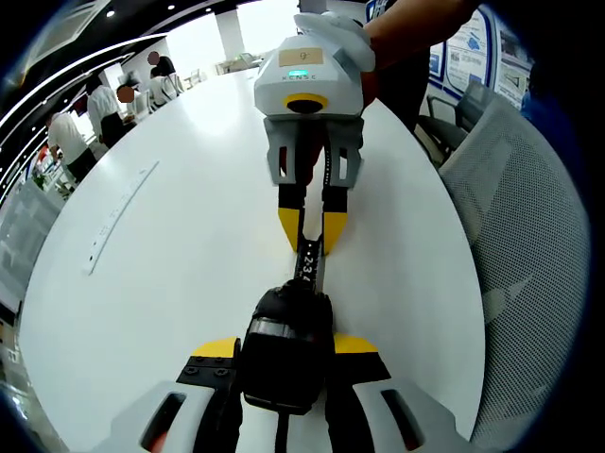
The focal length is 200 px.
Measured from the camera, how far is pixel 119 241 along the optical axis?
246mm

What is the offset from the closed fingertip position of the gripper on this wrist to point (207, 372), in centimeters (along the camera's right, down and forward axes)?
(-4.0, 0.0, -4.7)

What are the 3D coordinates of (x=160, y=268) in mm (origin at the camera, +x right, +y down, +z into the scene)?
(-163, 37, 211)

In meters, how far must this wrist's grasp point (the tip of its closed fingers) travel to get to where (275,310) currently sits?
0.03

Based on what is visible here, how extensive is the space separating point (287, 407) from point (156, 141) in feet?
2.25

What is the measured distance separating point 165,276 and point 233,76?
141.5cm

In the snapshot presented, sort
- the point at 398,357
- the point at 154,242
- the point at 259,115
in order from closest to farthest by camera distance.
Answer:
the point at 398,357
the point at 154,242
the point at 259,115

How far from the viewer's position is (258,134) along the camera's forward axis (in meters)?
0.37

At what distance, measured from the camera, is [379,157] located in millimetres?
294

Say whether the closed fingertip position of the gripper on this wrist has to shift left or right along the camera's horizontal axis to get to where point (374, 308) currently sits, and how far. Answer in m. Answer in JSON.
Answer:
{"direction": "right", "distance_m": 0.074}

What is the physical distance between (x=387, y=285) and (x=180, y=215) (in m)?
0.28

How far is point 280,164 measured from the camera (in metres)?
0.18

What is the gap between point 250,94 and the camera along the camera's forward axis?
58.7cm

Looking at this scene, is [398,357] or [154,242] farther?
[154,242]

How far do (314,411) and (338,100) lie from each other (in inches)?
9.07

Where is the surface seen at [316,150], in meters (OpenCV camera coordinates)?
(0.025, -0.088, 0.186)

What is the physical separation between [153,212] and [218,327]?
0.735 ft

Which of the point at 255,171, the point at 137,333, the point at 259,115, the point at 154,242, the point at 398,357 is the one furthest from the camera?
the point at 259,115

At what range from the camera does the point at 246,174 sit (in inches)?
11.49

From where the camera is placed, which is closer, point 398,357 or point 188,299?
point 398,357

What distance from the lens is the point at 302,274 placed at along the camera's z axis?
179 millimetres

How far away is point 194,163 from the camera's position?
13.17 inches

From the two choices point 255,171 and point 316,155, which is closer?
point 316,155

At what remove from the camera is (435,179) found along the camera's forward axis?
10.12 inches

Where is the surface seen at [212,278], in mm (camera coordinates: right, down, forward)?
(-83, 43, 198)

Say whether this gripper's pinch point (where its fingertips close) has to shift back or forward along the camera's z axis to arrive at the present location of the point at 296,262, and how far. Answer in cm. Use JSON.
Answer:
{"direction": "forward", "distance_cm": 7.2}

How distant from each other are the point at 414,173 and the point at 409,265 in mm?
174
